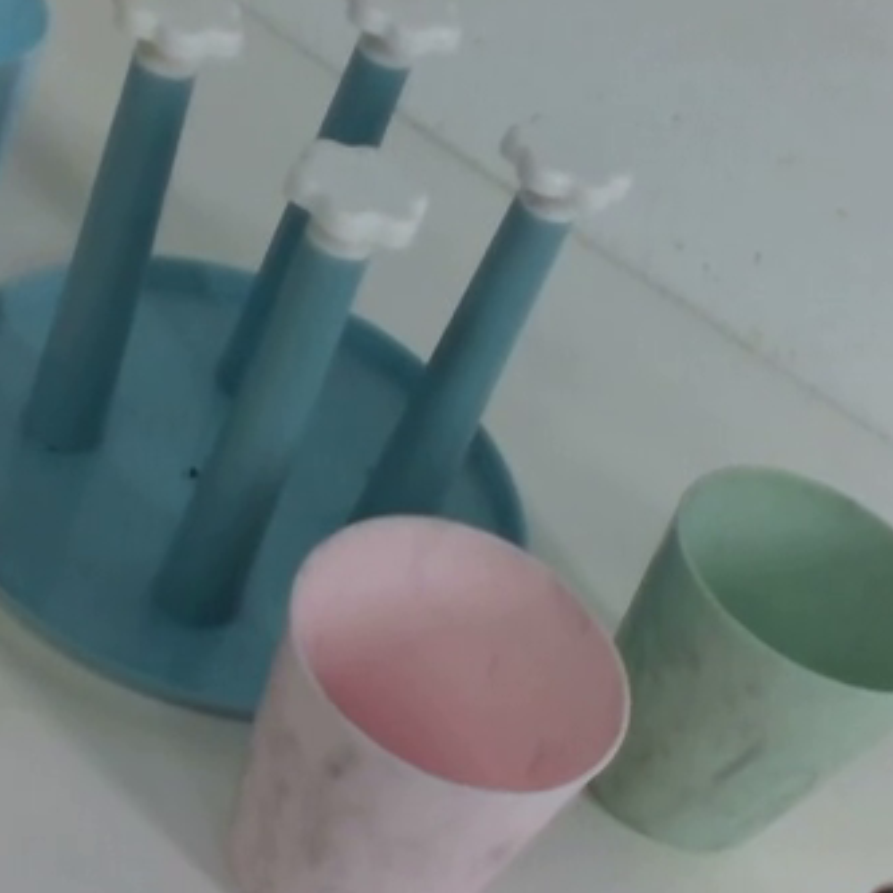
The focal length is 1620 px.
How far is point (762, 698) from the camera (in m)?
0.39
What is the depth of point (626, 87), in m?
0.64
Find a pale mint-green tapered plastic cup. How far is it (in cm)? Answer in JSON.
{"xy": [779, 658], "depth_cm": 38.0}
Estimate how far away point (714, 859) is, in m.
0.45
